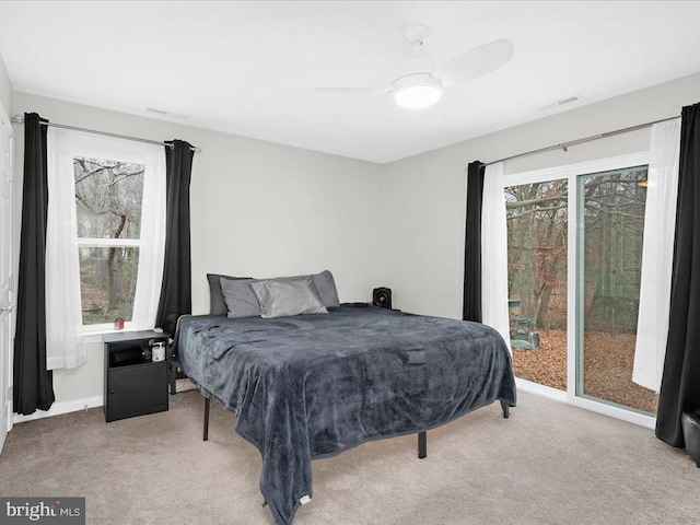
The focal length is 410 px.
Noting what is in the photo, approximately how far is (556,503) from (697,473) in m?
1.03

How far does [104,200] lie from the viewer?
12.3ft

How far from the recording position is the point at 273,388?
79.7 inches

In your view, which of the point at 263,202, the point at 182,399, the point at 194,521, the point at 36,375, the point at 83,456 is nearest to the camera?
the point at 194,521

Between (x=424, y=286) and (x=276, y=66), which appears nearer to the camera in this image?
(x=276, y=66)

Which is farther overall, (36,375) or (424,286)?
(424,286)

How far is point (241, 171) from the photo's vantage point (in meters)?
4.37

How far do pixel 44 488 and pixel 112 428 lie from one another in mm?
831

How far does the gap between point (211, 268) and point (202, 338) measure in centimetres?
131

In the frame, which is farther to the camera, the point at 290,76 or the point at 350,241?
the point at 350,241

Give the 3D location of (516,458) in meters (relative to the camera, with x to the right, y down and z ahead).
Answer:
(1.06, 1.25, 2.63)

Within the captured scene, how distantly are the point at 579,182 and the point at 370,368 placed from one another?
2.57 m

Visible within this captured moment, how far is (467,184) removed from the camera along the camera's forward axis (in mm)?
4340

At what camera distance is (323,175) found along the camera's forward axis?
5.01 meters

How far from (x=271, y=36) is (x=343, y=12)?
19.3 inches

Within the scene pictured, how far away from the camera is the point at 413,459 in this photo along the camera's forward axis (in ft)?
8.60

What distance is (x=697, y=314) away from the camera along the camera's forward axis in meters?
2.70

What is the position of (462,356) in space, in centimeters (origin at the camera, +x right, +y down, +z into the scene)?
(76, 63, 280)

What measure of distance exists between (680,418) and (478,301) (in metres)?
1.80

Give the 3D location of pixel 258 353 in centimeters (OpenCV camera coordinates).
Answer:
(-52, 52, 233)

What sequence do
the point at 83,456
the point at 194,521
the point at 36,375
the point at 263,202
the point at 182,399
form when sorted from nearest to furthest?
the point at 194,521
the point at 83,456
the point at 36,375
the point at 182,399
the point at 263,202

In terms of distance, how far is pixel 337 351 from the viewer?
7.75 feet

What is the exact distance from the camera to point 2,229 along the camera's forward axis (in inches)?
108
